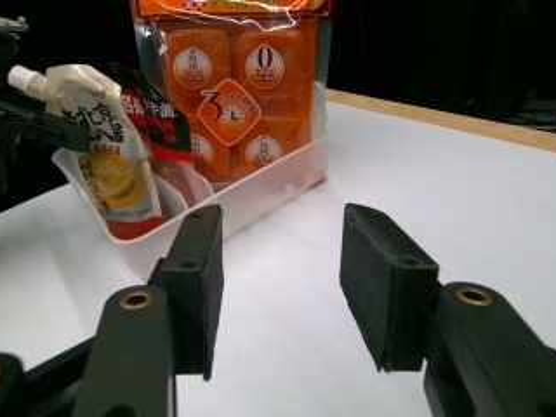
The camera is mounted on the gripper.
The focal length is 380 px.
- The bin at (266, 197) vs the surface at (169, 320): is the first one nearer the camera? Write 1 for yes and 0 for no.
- 0
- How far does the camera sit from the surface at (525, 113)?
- 1845 millimeters
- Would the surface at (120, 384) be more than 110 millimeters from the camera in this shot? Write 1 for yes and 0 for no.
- 0
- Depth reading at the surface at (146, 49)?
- 345 millimeters
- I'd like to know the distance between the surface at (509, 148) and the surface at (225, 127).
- 277 millimeters
